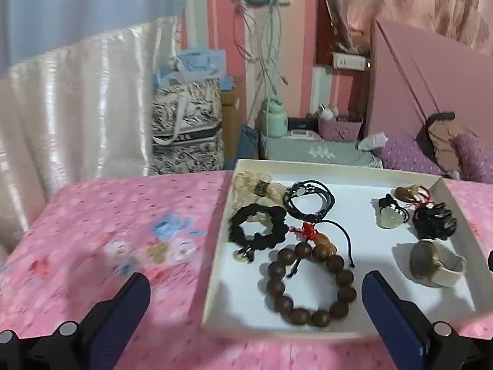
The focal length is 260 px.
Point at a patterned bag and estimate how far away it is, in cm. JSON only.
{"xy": [187, 112], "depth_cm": 68.2}
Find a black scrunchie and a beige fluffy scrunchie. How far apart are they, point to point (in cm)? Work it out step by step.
Black scrunchie: at (260, 240), depth ≈ 28.0 cm
Beige fluffy scrunchie: at (250, 187), depth ≈ 33.5 cm
Offset in the image plane ≈ 6.1 cm
Depth offset = 33.5 − 28.0 = 5.5 cm
Distance = √(offset in the image plane² + depth offset²) = √(6.1² + 5.5²) = 8.2 cm
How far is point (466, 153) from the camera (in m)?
0.77
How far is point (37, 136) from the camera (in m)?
0.32
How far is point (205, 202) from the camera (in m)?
0.34
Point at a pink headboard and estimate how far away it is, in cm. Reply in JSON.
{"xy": [423, 73], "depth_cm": 84.7}
